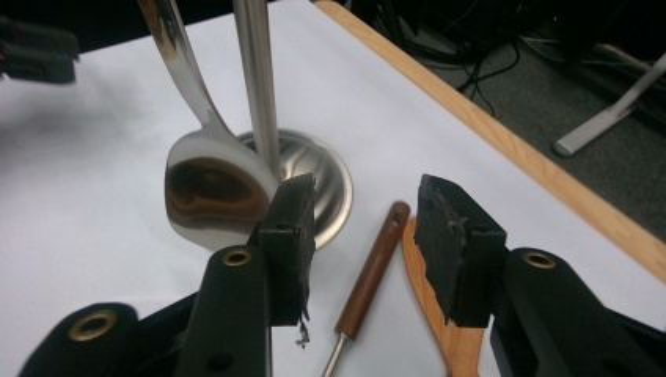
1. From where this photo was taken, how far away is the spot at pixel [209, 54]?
42.7 cm
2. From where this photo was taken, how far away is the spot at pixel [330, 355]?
24.1 cm
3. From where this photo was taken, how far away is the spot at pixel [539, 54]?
163.6 cm
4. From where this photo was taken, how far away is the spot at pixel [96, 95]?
37.1 cm
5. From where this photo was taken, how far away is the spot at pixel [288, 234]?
7.5 cm
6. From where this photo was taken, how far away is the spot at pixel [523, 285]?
6.2 cm
